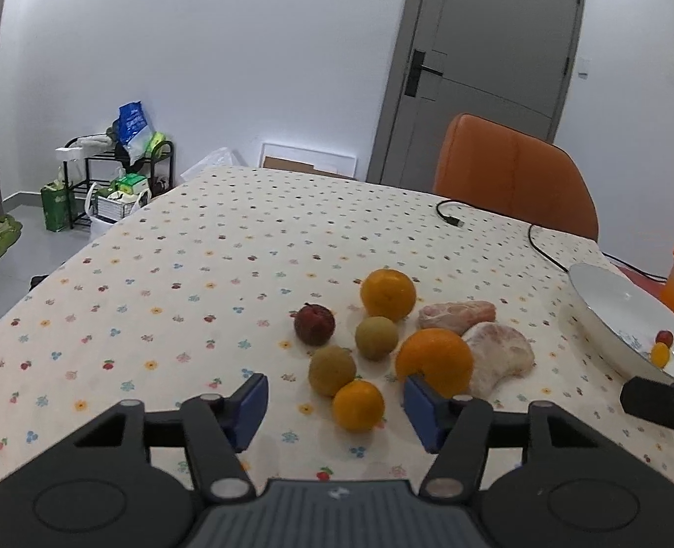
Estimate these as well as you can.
**Question:** Q: distance between the small orange at pixel (357, 404) and the tablecloth at pixel (169, 280)? No need to be exact.
**Answer:** 17cm.

**Question:** Q: distance between the spot at pixel (106, 514) and the spot at pixel (365, 69)? No need to be exact.
**Answer:** 177cm.

**Question:** Q: distance between the spot at pixel (584, 174) and the spot at pixel (314, 183)? No need to be exact.
**Answer:** 138cm.

**Question:** Q: distance between the spot at pixel (204, 58) and the spot at pixel (359, 393)? No need to be exact.
**Answer:** 184cm.

**Question:** I wonder if the small orange at pixel (357, 404) is further away from the camera than the tablecloth at pixel (169, 280). True or false?
**Answer:** False.

